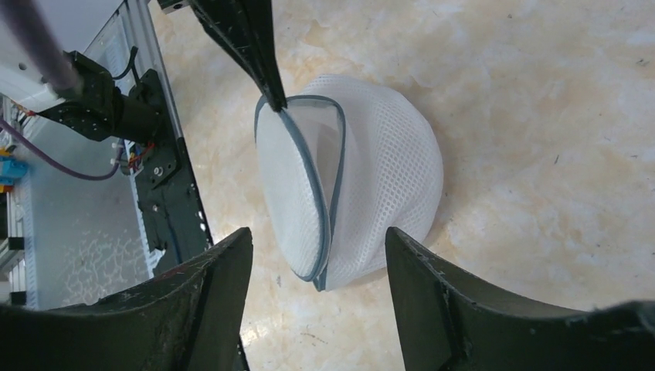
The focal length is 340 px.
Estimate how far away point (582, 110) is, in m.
0.247
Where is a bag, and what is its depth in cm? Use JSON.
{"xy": [371, 178], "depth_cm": 25.6}
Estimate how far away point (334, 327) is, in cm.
32.5
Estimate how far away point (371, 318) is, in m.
0.307
